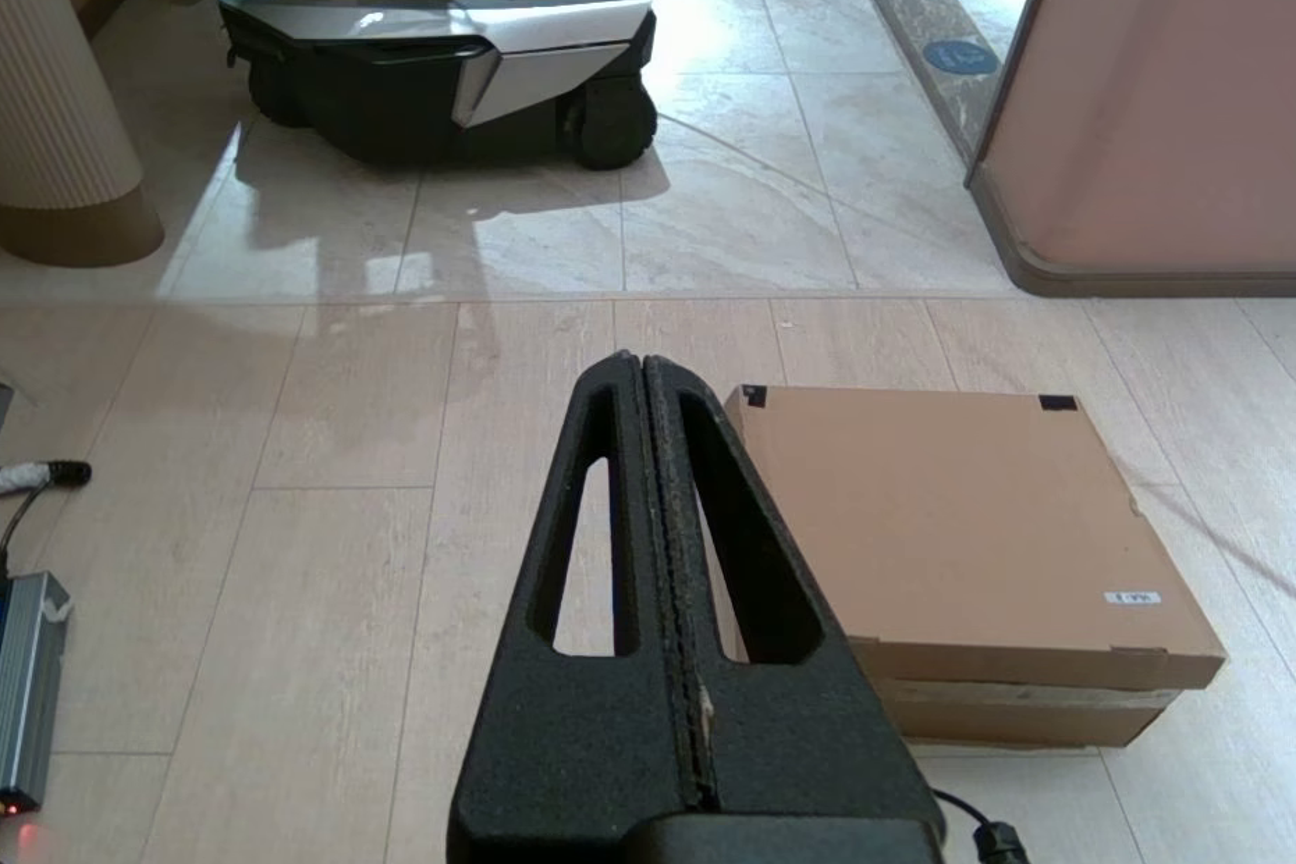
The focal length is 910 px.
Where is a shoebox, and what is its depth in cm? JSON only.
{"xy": [1022, 619], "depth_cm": 72.6}
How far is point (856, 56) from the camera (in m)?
1.643
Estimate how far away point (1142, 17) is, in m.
0.958
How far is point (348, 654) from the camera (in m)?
0.870
